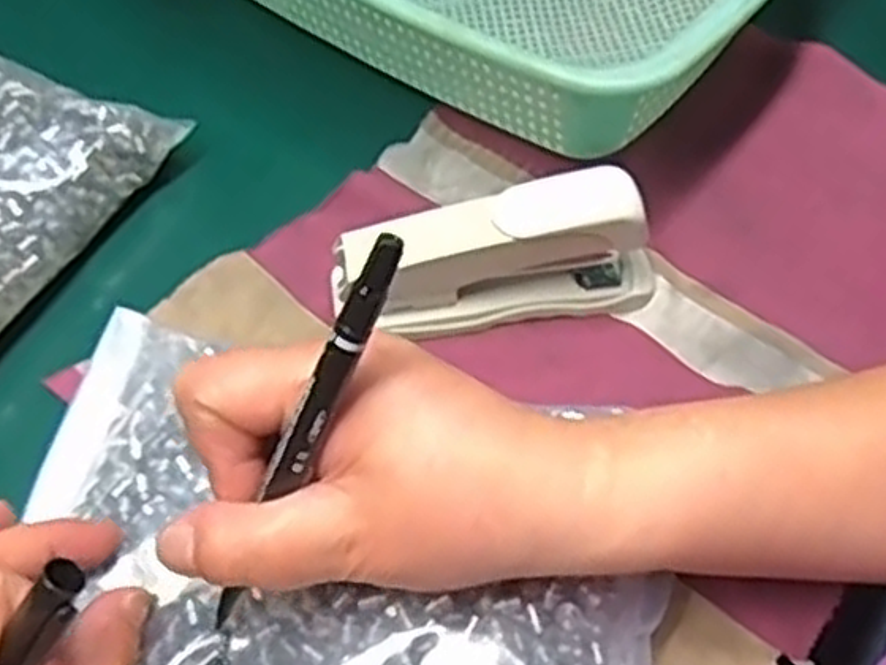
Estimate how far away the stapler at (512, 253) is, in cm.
38.9
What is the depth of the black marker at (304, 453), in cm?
26.4
